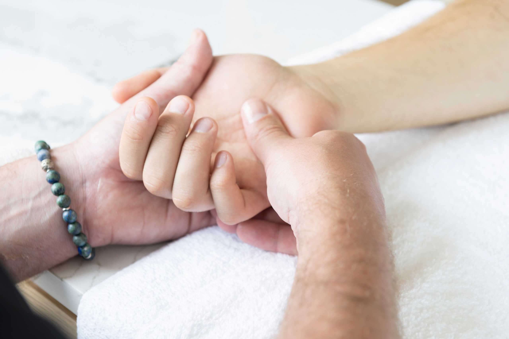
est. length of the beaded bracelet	0.07 metres.
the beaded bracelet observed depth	0.27 metres.
